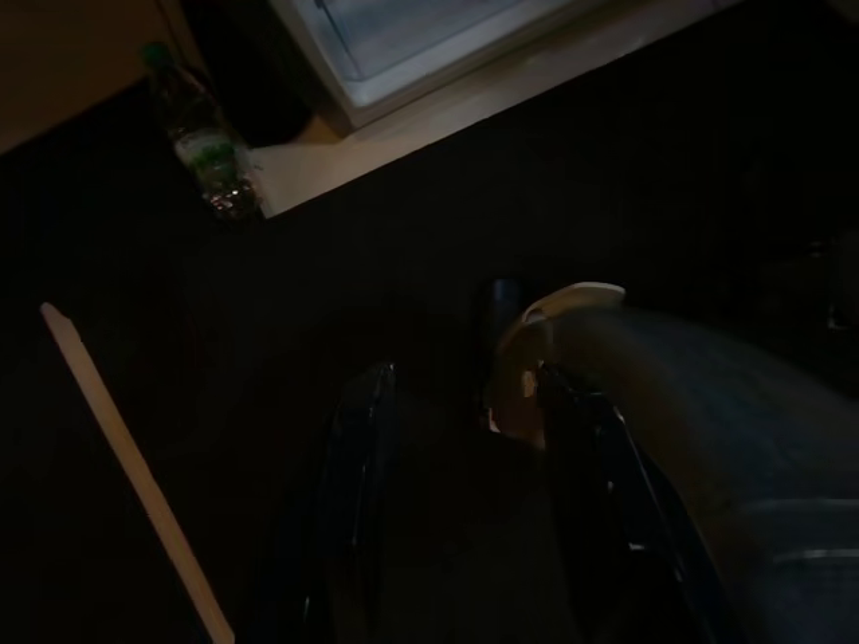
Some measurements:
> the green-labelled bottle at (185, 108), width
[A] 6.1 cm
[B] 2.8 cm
[A]
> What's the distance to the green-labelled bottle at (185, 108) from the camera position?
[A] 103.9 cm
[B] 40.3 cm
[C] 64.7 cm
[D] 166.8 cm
[C]
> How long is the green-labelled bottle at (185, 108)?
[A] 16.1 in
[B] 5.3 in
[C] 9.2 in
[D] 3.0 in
[C]
